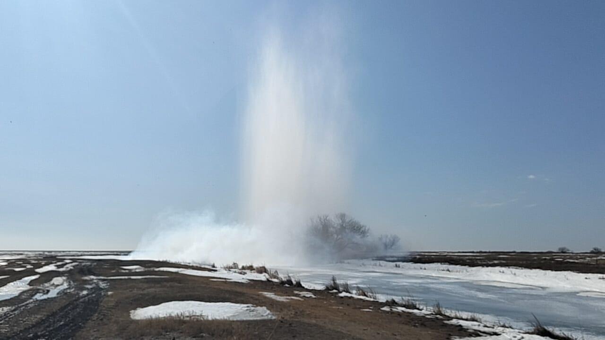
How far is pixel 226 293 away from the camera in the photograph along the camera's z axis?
22.4 meters

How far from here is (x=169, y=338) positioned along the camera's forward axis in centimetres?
1145

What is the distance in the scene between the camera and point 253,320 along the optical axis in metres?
14.5

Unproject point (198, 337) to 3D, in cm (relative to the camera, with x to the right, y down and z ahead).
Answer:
(-283, 458, 1153)

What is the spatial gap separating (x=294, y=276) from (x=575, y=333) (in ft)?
94.3

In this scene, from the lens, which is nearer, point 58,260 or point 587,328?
point 587,328

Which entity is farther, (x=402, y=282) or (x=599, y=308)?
(x=402, y=282)

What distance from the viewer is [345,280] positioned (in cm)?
3528

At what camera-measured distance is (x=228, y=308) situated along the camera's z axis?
56.2 ft

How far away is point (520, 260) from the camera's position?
79188mm

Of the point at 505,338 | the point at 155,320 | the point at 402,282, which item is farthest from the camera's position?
the point at 402,282

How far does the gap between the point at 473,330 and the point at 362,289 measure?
1361cm

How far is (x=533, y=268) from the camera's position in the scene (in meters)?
51.7

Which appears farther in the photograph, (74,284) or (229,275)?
(229,275)

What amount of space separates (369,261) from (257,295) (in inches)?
2180

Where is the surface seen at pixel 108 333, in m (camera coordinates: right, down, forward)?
(-5.65, 4.76, 12.30)

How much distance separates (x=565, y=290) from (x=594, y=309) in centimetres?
1064

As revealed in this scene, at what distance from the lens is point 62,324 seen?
13734 millimetres

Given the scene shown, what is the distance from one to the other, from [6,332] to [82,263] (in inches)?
2271

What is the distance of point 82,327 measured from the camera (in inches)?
517

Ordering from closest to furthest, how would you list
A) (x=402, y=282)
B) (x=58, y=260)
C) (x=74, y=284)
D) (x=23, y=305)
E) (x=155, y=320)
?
1. (x=155, y=320)
2. (x=23, y=305)
3. (x=74, y=284)
4. (x=402, y=282)
5. (x=58, y=260)

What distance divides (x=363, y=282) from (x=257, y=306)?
1820 centimetres

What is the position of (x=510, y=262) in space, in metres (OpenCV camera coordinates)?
(35.05, 15.59, 71.44)
